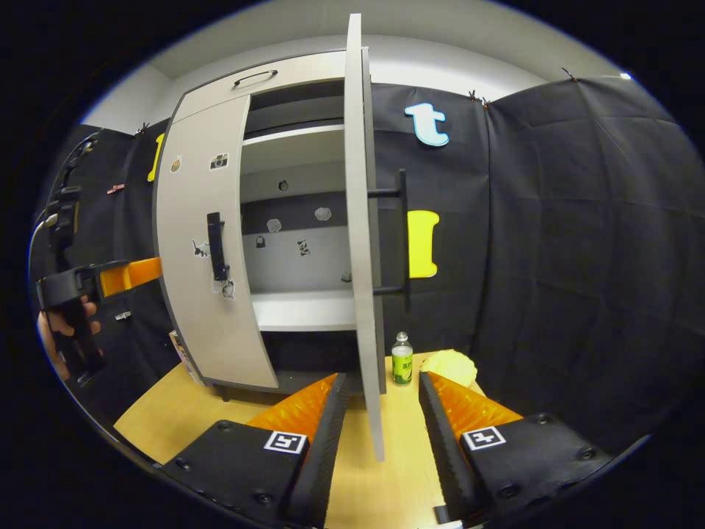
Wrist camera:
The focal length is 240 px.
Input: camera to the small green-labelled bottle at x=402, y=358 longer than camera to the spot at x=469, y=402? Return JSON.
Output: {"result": true}
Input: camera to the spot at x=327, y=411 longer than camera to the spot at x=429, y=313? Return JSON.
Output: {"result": false}
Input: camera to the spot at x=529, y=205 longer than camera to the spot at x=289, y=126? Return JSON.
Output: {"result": true}
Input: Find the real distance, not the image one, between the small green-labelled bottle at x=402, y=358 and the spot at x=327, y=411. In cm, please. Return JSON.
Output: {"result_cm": 53}
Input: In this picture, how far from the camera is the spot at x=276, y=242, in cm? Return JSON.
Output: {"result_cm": 69}
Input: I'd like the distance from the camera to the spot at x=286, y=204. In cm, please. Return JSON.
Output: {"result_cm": 67}
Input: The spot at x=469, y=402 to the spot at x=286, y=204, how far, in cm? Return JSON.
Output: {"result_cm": 70}
